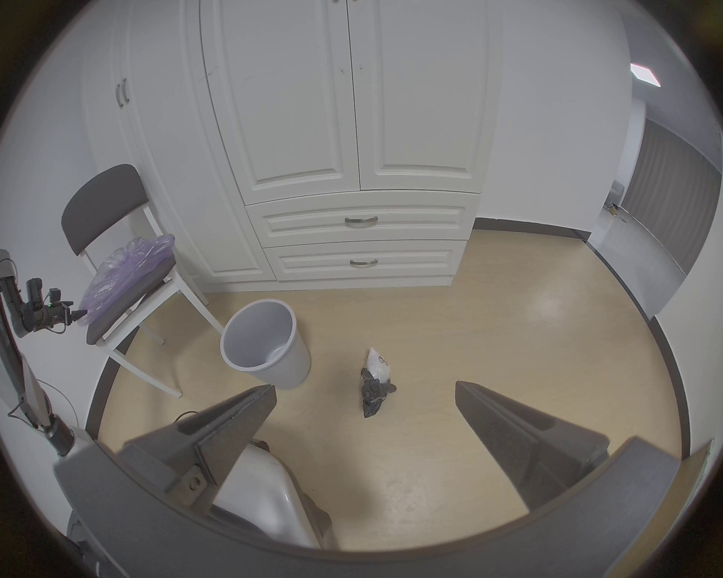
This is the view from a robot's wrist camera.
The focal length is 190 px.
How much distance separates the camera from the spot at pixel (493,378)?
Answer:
0.569 metres
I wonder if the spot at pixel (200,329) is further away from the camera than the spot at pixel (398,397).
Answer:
Yes
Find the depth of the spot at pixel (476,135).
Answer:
0.411 metres
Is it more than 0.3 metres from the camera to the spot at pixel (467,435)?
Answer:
Yes
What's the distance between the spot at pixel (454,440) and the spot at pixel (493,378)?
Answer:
0.258 metres
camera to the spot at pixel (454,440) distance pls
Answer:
0.455 metres
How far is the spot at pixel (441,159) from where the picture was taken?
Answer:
0.479 metres
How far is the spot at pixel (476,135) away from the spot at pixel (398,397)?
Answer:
0.818 metres
